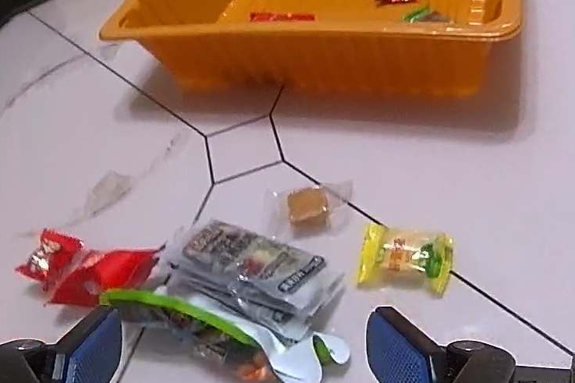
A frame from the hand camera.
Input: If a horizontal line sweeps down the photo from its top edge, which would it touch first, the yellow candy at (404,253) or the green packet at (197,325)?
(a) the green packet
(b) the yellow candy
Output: b
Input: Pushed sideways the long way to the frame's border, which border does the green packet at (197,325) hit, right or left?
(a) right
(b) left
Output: a
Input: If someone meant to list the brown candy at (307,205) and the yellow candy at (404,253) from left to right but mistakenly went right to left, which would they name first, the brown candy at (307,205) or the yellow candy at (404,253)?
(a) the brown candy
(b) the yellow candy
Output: b
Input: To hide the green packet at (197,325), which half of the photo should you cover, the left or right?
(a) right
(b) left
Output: b
